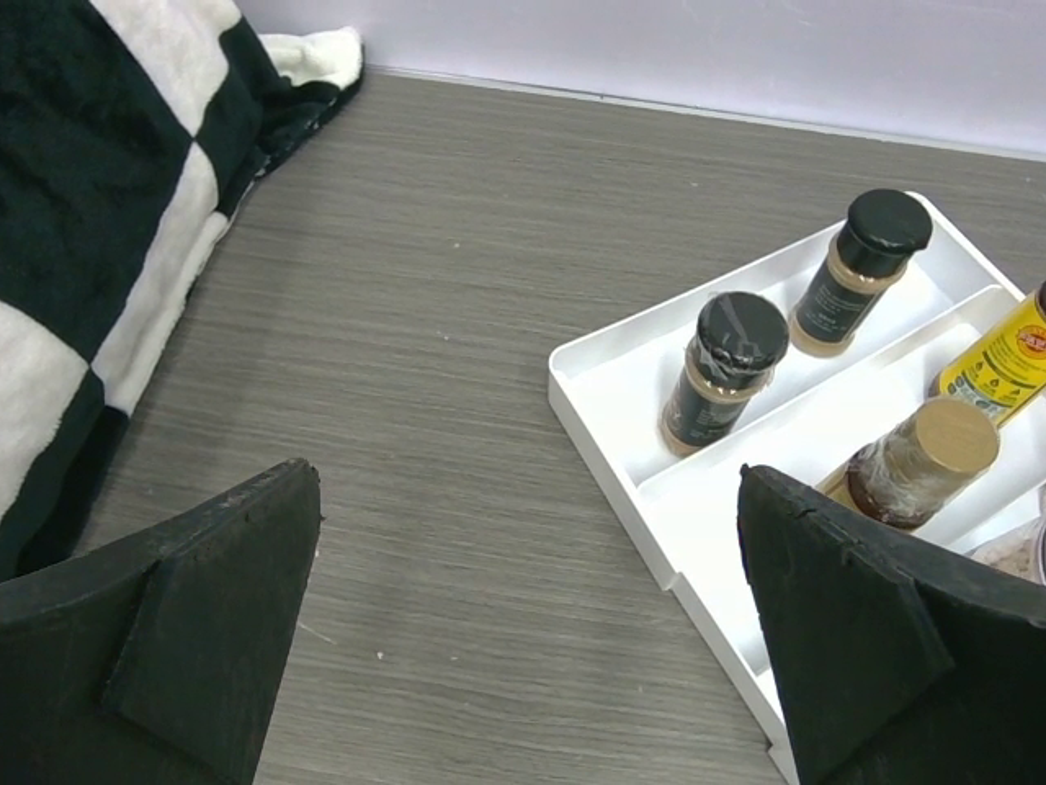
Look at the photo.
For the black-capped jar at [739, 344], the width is 37 millimeters.
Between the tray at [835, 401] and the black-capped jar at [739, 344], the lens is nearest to the black-capped jar.
